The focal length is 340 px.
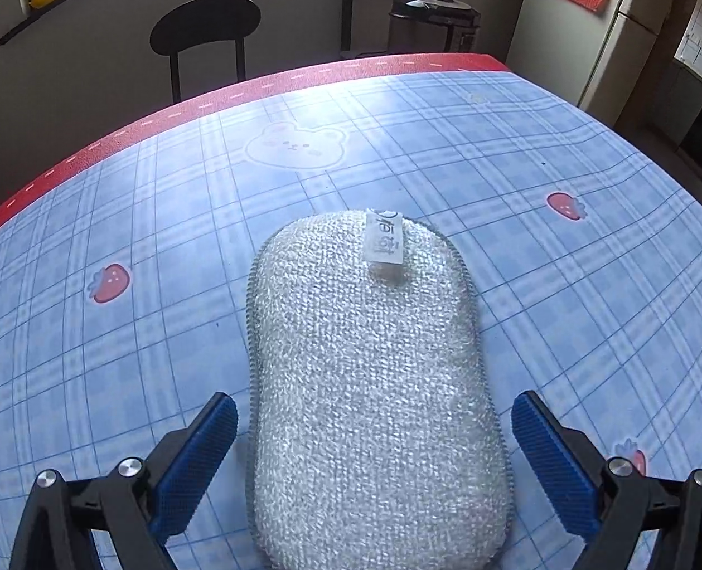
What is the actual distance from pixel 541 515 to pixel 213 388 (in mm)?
140

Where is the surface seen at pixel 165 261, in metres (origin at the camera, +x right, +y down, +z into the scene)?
(-0.095, -0.013, 0.158)

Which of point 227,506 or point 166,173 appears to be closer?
point 227,506

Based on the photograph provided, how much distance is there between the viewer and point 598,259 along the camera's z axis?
0.529ft

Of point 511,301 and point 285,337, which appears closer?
point 285,337

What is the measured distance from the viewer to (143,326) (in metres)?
0.139

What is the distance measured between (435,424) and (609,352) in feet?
0.346

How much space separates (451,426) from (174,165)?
22.0 cm

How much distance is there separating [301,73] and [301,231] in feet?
0.721

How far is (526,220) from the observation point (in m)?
0.174

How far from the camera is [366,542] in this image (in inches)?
3.18

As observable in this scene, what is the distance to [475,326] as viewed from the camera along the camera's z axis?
12.9 cm

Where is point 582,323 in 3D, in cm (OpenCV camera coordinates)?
(11.3, 1.8, 14.0)

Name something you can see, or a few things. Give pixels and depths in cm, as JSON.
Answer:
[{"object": "table", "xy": [97, 368], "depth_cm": 12.7}, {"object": "grey sponge", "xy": [376, 390], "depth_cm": 10.6}]

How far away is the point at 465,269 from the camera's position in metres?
0.150

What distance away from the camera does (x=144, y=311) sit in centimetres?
14.3

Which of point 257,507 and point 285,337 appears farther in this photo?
point 285,337

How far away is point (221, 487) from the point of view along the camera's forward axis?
105mm
